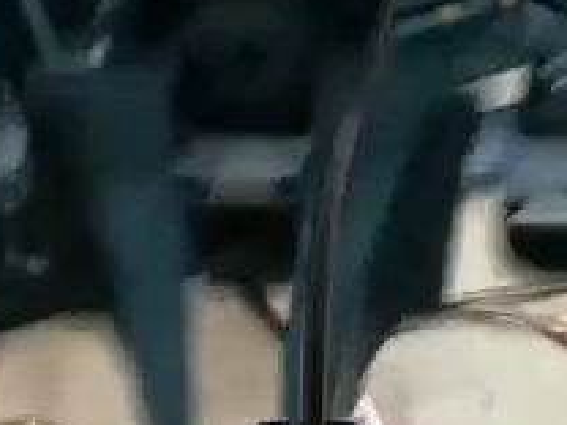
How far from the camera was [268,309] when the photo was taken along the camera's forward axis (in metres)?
0.557

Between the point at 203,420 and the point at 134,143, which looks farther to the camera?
the point at 203,420

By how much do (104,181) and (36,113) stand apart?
2.3cm

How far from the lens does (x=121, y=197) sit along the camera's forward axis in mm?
152

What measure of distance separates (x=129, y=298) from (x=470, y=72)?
0.264 feet

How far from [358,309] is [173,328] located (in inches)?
1.54

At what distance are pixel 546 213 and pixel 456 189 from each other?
2.8 cm

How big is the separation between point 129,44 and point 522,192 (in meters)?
0.090

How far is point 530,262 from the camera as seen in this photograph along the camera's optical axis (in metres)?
0.200

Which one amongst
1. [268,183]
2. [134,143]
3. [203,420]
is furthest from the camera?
[203,420]

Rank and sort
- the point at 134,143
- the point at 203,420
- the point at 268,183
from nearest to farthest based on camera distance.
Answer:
1. the point at 134,143
2. the point at 268,183
3. the point at 203,420

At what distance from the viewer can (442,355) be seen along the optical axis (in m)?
0.479

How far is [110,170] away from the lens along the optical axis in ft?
0.513

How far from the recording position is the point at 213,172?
18.8 cm

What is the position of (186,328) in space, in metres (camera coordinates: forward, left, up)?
(0.132, 0.015, -0.018)

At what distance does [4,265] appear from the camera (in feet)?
0.671

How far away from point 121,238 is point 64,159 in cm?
2.9

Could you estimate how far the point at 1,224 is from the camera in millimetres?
202

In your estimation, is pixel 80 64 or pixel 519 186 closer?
pixel 80 64

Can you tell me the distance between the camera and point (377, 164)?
161 mm

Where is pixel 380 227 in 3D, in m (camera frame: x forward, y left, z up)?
(0.164, -0.017, -0.003)

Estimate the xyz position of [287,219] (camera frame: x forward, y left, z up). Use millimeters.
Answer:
(190, -1, -2)
